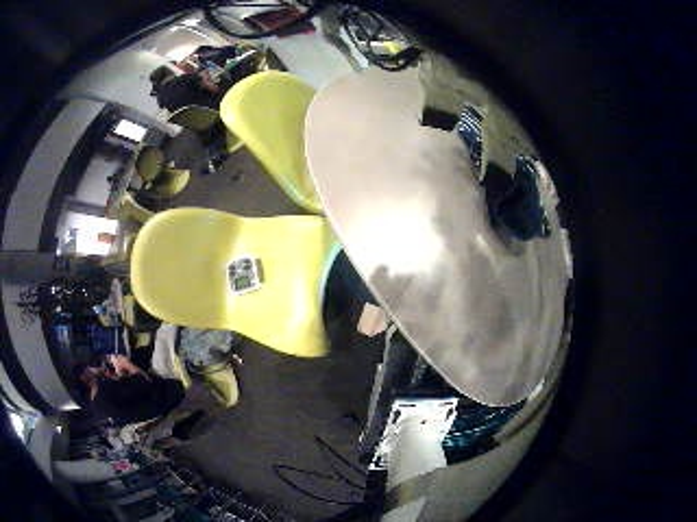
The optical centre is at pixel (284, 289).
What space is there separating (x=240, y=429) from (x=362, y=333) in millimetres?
1447

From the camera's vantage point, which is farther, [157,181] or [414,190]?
[157,181]

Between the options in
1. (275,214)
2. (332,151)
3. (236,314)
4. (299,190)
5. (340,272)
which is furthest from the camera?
(275,214)

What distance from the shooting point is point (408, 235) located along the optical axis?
0.527ft

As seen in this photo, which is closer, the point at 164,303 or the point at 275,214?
the point at 164,303

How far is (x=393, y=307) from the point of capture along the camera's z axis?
168 millimetres

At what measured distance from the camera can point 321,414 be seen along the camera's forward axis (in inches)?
36.76

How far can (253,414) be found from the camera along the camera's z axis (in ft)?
3.83

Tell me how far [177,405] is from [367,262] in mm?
1188

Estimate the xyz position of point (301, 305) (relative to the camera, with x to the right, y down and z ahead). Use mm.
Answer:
(64, 56, 559)

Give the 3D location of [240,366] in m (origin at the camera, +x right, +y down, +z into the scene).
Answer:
(-0.346, 0.629, 1.230)

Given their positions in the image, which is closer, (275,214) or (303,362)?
(303,362)

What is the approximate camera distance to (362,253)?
7.33 inches

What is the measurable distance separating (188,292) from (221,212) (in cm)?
34.0

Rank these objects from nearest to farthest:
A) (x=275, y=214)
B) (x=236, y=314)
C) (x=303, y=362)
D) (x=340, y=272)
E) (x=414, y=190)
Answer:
(x=414, y=190) < (x=236, y=314) < (x=340, y=272) < (x=303, y=362) < (x=275, y=214)

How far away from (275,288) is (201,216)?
386 mm

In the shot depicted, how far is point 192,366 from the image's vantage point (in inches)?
38.63

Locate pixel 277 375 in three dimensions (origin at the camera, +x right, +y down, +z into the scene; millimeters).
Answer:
(-40, 617, 1086)

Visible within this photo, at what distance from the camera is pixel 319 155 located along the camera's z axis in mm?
213

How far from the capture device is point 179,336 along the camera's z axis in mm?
1106

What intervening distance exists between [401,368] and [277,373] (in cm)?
83.6

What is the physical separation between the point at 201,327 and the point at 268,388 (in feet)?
2.68

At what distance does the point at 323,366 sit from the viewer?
0.95m
